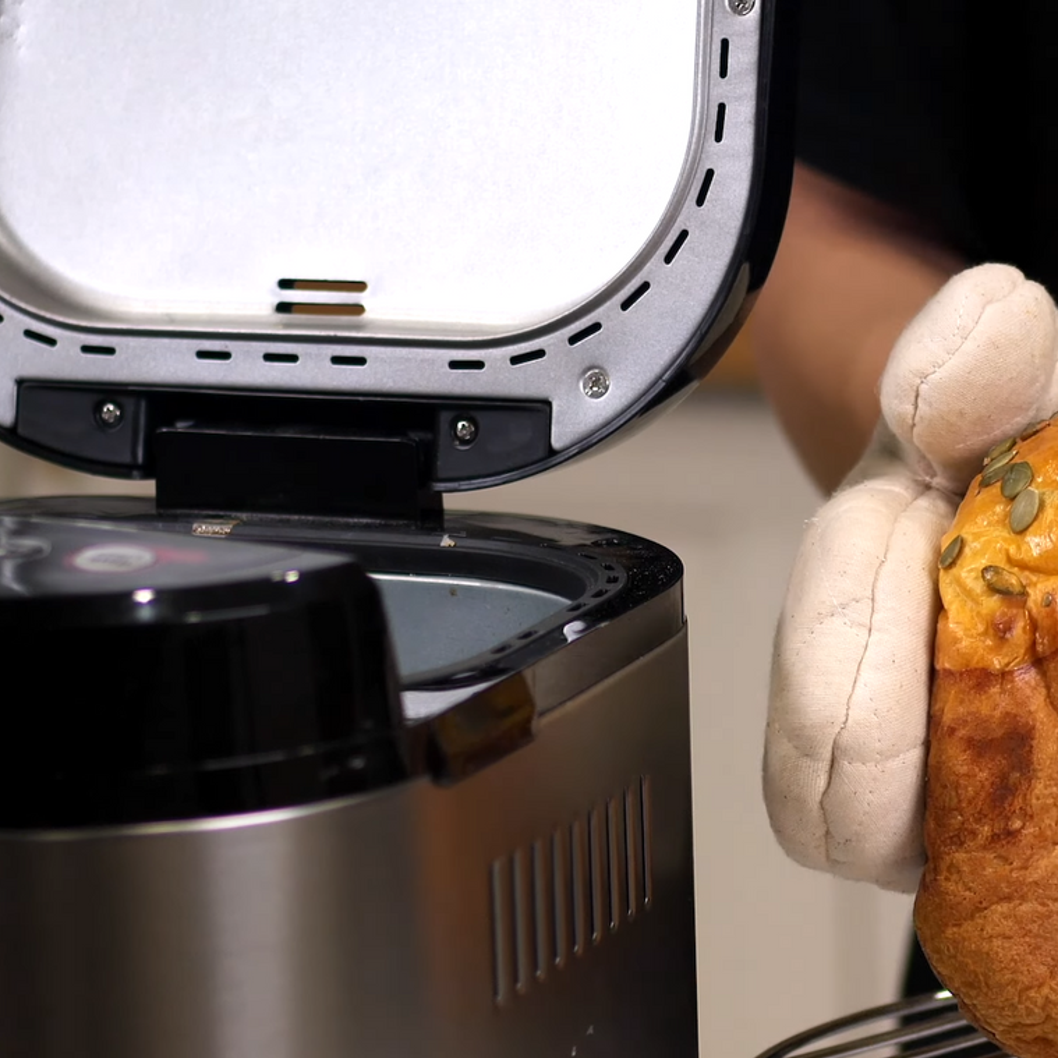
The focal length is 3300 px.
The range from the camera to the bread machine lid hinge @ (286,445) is 73cm.
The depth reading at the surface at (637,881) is 67cm.
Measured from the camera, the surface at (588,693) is 64cm away.
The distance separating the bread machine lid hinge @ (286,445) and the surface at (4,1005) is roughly 21cm.
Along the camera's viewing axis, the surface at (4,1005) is 56cm out.
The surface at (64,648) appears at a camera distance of 55cm.
